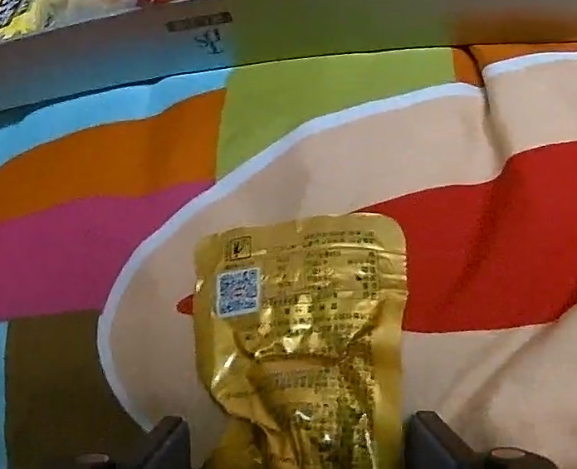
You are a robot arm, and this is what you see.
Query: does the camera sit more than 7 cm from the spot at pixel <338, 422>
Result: Yes.
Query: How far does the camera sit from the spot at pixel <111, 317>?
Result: 17.9 cm.
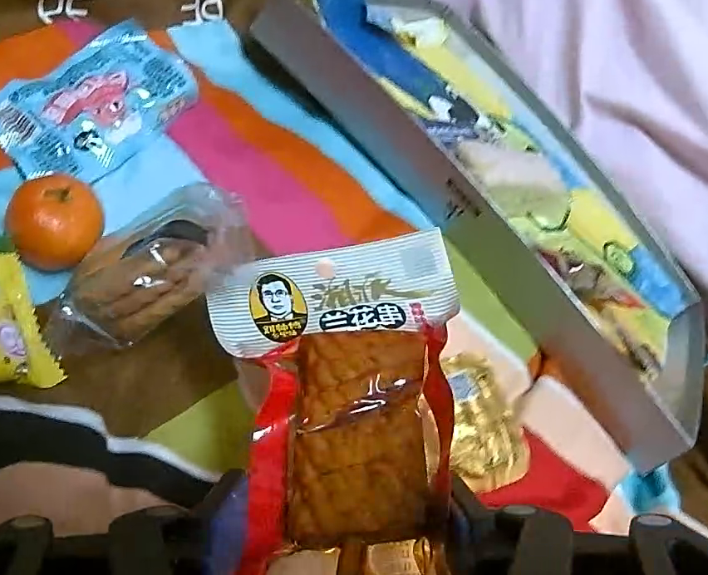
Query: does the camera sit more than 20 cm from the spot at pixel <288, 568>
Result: No.
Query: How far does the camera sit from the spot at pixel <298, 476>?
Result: 13.7 cm.
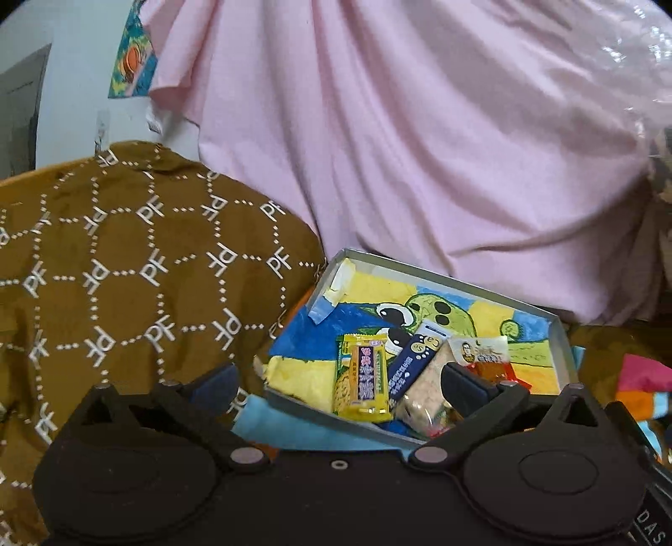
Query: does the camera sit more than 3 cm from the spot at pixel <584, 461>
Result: Yes.
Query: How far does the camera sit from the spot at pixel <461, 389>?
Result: 11.4 cm.
